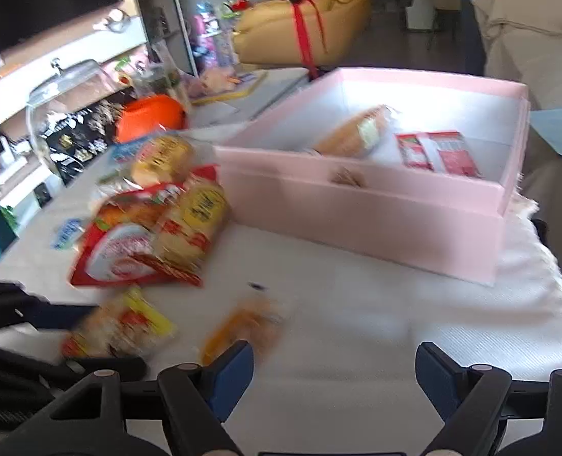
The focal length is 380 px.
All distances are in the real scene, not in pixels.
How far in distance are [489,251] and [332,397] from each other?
11.3cm

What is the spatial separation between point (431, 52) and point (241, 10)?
2.02 m

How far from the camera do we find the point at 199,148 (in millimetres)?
453

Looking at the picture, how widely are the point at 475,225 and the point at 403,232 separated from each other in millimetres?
43

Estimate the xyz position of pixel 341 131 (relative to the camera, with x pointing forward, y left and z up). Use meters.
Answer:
(0.339, -0.054, 0.089)

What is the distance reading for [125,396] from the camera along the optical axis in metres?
0.08

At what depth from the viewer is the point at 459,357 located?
0.16 meters

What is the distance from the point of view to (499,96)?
11.51 inches

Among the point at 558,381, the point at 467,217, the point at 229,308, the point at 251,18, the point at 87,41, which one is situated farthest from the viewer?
the point at 87,41

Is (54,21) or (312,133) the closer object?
(312,133)

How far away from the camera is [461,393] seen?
8.4cm

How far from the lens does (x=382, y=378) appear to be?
6.62 inches

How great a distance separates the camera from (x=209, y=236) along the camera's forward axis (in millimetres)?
275

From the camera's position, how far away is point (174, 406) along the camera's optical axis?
0.232 feet

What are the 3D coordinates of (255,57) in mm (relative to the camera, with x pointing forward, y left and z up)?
(1807, 150, 875)

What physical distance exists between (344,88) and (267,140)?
12.6 centimetres

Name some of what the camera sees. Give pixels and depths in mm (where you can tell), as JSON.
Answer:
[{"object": "red packet", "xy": [438, 152], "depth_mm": 308}, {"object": "orange stick", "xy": [245, 331]}, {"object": "wrapped bread roll", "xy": [357, 132], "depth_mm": 336}]

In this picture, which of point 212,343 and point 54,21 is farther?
point 54,21
